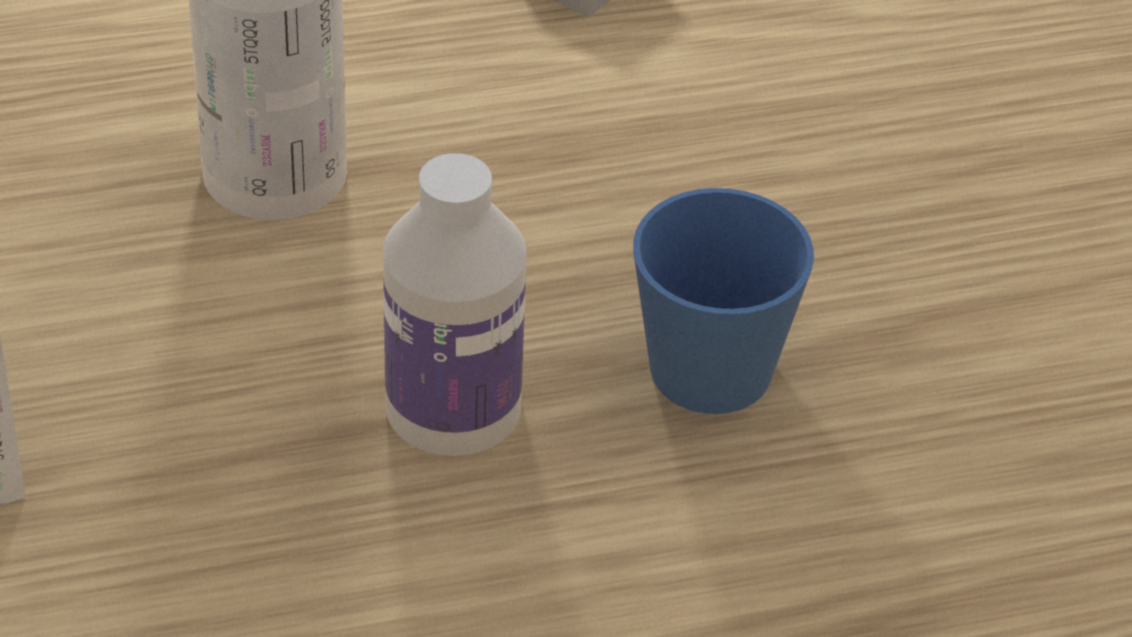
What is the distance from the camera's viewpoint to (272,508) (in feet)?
3.922

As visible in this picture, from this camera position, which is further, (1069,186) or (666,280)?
(1069,186)

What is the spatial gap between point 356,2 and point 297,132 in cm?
17.2

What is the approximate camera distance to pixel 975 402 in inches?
49.37

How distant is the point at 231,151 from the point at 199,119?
0.026m

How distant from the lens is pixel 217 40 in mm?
1251

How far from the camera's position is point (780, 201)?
134.3cm

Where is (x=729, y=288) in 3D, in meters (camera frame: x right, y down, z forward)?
(0.075, -0.013, 1.264)

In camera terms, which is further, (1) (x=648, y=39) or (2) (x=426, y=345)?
(1) (x=648, y=39)

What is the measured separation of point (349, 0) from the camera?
4.725ft

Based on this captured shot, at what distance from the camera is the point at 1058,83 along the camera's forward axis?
1413mm

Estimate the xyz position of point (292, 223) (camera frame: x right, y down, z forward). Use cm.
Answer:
(-13.0, -4.5, 132.1)

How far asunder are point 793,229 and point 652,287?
7.5 centimetres

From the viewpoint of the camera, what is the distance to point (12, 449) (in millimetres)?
1170

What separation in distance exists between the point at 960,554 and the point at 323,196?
0.354 metres

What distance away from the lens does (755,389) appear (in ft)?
4.062

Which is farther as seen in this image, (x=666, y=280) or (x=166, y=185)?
(x=166, y=185)

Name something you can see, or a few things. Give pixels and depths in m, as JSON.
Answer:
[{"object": "bottle", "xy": [454, 313], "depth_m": 1.157}]
